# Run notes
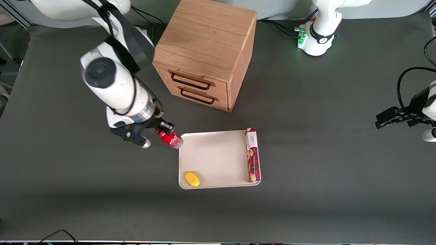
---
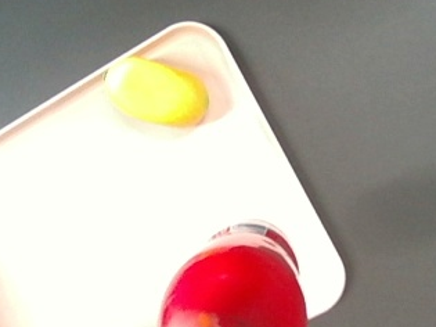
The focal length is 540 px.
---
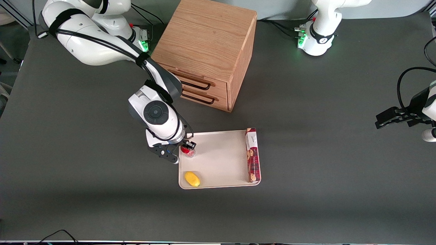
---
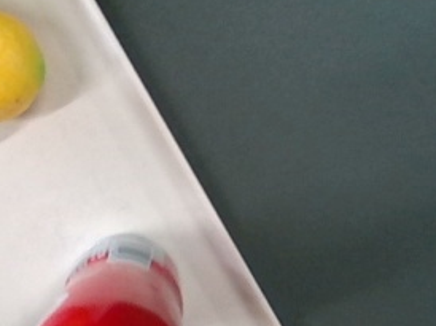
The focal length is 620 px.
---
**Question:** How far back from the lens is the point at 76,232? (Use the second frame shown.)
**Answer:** 47.0 cm.

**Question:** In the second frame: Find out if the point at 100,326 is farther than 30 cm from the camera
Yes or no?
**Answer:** Yes.

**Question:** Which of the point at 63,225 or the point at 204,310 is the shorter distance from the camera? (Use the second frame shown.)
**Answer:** The point at 204,310.

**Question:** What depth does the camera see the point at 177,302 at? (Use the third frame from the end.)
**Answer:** 15.2 cm.

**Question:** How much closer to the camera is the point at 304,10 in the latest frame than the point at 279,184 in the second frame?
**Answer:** 15.6 cm.

